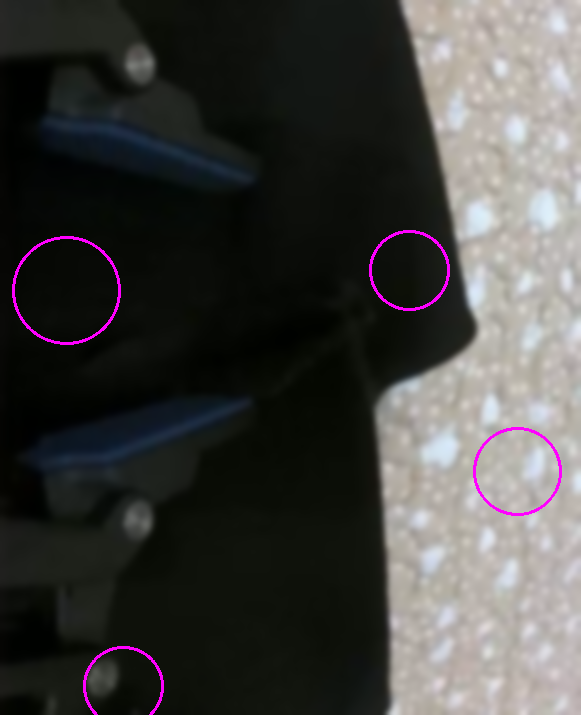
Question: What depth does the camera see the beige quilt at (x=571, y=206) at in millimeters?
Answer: approx. 204 millimetres

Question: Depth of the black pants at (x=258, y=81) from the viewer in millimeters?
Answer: approx. 122 millimetres

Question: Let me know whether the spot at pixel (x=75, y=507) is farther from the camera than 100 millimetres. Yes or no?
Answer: no

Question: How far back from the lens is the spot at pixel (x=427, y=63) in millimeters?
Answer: approx. 157 millimetres

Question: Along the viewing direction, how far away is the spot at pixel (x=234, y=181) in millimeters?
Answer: approx. 113 millimetres

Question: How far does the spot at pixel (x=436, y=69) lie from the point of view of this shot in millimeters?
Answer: approx. 159 millimetres

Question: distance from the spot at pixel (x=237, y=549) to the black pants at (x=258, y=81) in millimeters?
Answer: approx. 124 millimetres

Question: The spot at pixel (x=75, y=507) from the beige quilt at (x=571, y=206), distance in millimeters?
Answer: approx. 215 millimetres

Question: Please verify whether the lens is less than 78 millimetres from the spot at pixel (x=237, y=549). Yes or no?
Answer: no

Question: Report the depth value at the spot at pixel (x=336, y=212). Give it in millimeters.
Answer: approx. 138 millimetres

